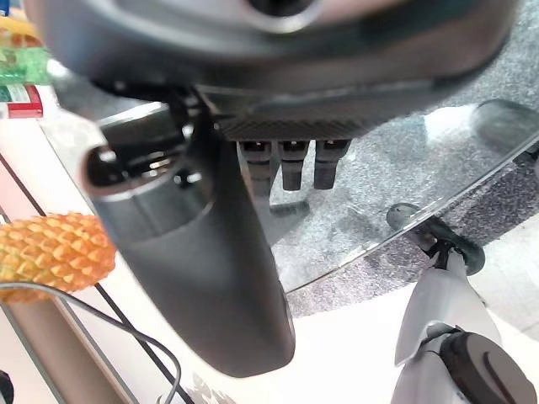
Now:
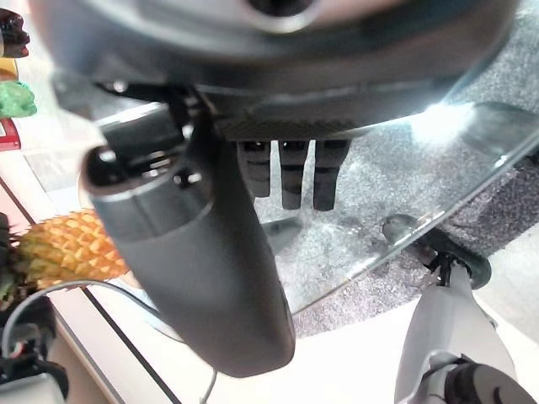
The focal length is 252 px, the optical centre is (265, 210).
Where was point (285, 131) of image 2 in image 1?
on the gripper
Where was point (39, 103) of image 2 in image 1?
hidden
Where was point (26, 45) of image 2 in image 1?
hidden
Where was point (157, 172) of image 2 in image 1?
on the gripper
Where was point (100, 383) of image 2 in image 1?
[97, 355]
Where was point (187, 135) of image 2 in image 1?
on the gripper
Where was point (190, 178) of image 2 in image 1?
on the gripper
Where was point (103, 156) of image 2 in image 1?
on the gripper
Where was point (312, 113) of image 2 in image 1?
on the gripper
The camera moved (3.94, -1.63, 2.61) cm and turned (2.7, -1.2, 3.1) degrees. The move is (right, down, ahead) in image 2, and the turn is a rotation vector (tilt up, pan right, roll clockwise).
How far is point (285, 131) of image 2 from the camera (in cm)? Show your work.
Same point in image 1: it moves with the camera, so can't triangulate
Depth ~ 6.5 cm
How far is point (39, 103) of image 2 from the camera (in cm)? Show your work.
Same point in image 1: hidden, so can't triangulate
Depth ~ 43.8 cm
